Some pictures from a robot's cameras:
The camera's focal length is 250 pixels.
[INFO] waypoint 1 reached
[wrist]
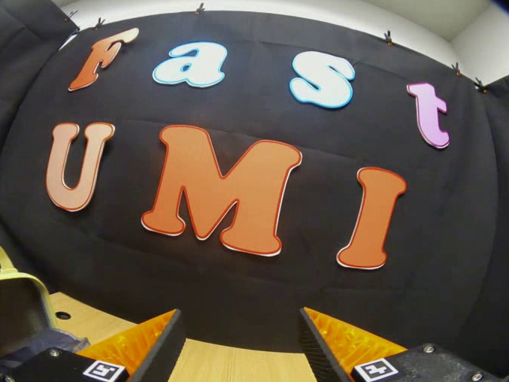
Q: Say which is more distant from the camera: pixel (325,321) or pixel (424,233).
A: For pixel (325,321) versus pixel (424,233), the deeper object is pixel (424,233).
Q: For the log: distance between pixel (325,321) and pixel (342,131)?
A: Going straight from pixel (325,321) to pixel (342,131) covers 22.5 in.
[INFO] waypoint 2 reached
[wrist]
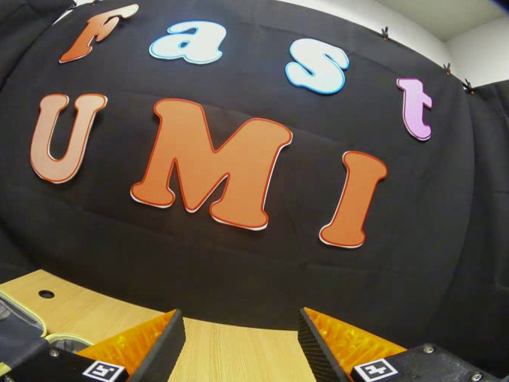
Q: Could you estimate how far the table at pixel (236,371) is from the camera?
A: In this image, the depth of the table at pixel (236,371) is roughly 16.3 in.
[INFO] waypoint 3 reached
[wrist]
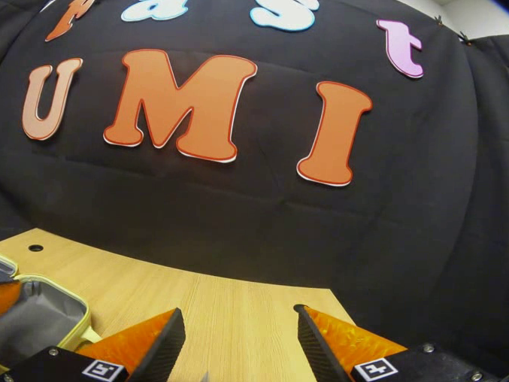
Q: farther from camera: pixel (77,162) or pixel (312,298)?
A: Of pixel (77,162) and pixel (312,298), the camera is farther from pixel (312,298).
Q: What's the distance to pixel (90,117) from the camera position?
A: The camera sees pixel (90,117) at a depth of 19.9 in.
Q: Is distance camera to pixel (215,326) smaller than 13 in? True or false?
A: false
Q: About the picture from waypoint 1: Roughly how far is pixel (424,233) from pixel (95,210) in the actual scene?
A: Pixel (424,233) and pixel (95,210) are 37.2 in apart.
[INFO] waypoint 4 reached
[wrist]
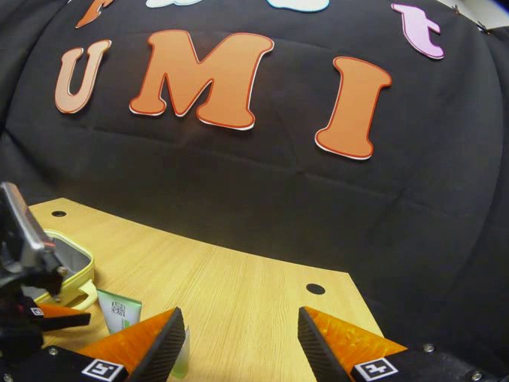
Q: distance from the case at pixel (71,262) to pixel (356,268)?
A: Taking depth into account, the case at pixel (71,262) and pixel (356,268) are 30.0 in apart.
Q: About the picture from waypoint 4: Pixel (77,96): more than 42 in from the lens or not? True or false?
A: false
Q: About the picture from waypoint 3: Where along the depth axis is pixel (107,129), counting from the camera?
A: Seen from the camera, pixel (107,129) lies at a depth of 20.5 in.
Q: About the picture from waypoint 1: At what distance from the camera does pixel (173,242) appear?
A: The camera sees pixel (173,242) at a depth of 21.8 in.
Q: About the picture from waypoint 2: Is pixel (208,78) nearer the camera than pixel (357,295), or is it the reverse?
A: For pixel (208,78) versus pixel (357,295), closer to the camera is pixel (208,78).
